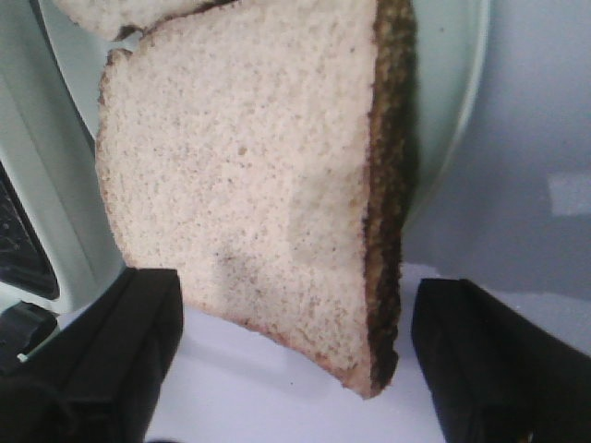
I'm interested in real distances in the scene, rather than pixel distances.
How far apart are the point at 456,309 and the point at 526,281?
0.155 ft

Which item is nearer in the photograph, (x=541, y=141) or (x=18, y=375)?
(x=18, y=375)

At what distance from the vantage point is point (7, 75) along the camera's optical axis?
0.19 meters

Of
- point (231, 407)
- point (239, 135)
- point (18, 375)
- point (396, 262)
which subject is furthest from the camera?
point (231, 407)

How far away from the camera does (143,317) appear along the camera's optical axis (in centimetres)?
8.9

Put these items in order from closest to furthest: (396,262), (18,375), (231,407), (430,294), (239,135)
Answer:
(18,375)
(430,294)
(396,262)
(239,135)
(231,407)

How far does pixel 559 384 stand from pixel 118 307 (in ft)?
0.26

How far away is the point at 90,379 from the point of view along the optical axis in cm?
7.2

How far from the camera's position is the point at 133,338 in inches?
3.26

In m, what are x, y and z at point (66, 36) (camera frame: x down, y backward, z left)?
(-0.071, -0.198, 0.100)

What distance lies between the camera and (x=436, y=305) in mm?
97

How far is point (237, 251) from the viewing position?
154mm

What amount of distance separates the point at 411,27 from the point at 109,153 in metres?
0.14

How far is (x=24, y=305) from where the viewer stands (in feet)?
0.84

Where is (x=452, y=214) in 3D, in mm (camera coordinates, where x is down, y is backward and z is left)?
(4, -136, -47)

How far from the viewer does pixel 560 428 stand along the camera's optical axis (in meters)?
0.07

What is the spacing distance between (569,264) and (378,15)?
0.08 m

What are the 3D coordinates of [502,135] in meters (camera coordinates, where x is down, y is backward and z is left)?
(-0.017, -0.118, -0.054)

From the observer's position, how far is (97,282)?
22.4cm

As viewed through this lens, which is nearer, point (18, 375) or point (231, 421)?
point (18, 375)

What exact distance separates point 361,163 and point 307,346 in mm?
58

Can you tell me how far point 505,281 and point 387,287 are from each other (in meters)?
0.04

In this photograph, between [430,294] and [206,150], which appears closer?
[430,294]
